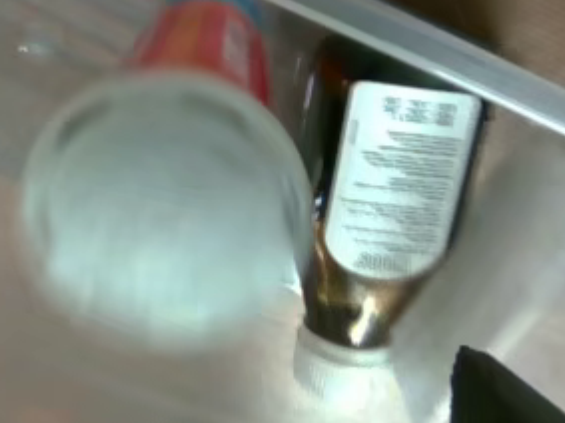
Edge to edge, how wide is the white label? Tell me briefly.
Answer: 1.4 inches or so.
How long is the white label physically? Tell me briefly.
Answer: 2.2 inches, roughly.
